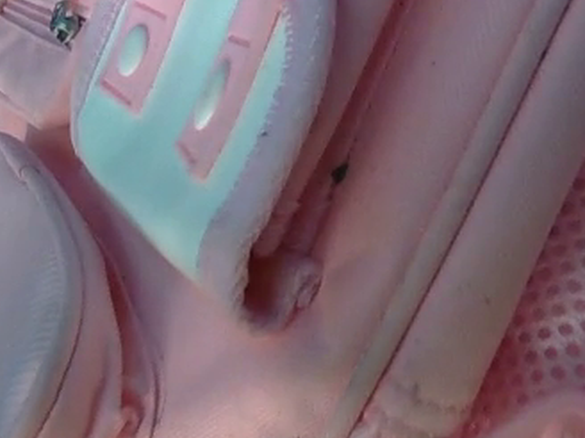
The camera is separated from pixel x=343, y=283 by 115 mm.
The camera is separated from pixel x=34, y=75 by 239 mm.
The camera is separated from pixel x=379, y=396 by 104 mm.
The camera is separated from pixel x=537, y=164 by 95 mm.
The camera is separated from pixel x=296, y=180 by 117 mm.
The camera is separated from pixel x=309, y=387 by 116 mm.
